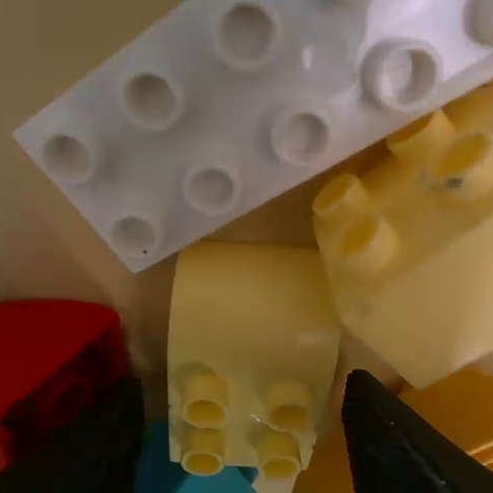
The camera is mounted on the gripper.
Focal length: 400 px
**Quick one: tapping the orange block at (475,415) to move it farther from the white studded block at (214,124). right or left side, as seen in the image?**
Left

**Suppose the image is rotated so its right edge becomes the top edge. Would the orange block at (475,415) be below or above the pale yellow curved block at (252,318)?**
Above

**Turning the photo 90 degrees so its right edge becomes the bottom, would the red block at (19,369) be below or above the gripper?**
Above

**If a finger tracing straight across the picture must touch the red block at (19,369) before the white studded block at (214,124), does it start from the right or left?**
Left

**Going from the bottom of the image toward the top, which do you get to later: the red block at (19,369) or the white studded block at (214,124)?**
The white studded block

